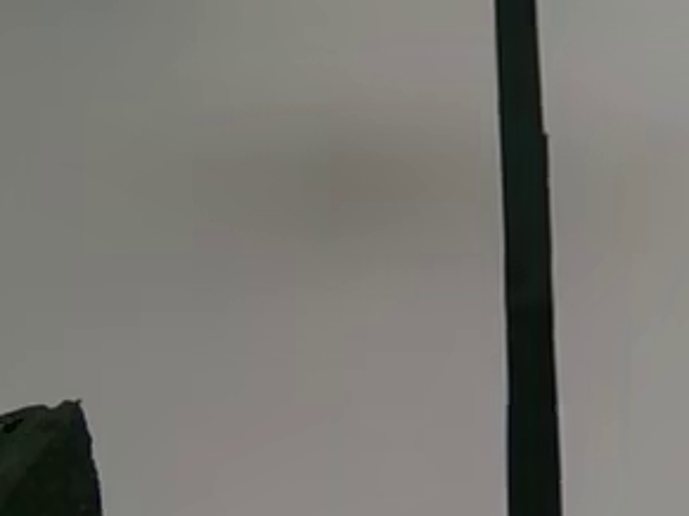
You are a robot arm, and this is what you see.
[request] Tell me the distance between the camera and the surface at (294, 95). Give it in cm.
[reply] The surface at (294, 95) is at a depth of 41.2 cm.
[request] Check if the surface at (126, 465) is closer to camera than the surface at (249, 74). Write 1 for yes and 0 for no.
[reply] 1
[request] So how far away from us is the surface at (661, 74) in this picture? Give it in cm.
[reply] The depth of the surface at (661, 74) is 38.8 cm.
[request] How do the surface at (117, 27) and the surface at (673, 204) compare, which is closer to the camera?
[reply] Looking at the surface at (117, 27) and the surface at (673, 204), what sits nearer the lens is the surface at (673, 204).
